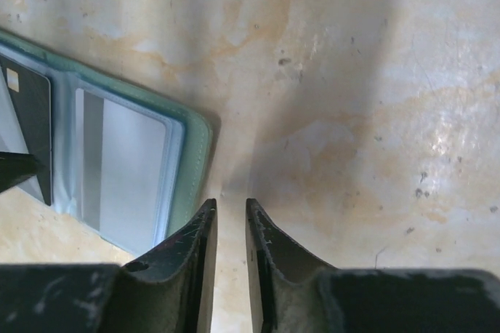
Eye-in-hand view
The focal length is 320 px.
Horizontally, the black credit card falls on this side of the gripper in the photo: left
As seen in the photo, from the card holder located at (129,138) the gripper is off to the right.
